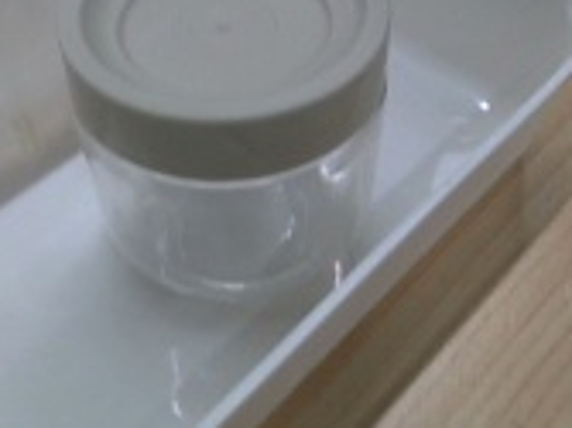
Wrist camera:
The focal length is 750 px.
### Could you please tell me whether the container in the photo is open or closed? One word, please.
Closed

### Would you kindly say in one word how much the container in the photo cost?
Unknown

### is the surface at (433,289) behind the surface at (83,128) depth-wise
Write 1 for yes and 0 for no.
1

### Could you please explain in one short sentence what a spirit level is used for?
A spirit level is used to check whether a surface is perfectly horizontal or vertical.

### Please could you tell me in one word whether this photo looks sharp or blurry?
Blurry

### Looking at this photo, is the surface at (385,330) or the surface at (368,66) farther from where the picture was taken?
The surface at (385,330)

